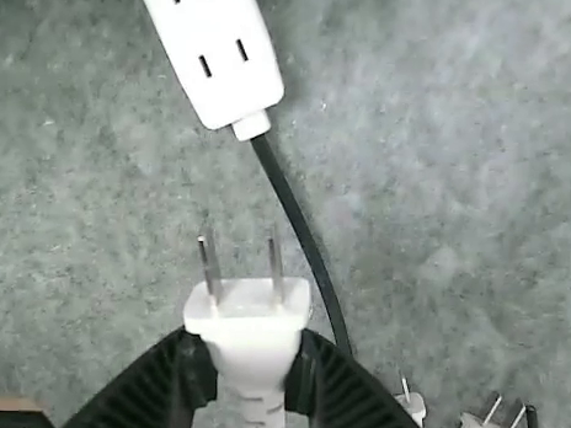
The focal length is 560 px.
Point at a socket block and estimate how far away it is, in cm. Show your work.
Position in the image: (211, 41)
Opposite edges: (171, 62), (264, 22)
Apparent size = √((264 − 171)² + (62 − 22)²) = 101 px
Physical size ≈ 3.1 cm
Distance = focal length × physical size / apparent size = 560 × 3.1 / 101 = 17.2 cm
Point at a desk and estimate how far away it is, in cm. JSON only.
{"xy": [521, 182], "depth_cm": 21.5}
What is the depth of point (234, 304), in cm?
12.6
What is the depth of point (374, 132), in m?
0.20
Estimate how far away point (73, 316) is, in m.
0.22
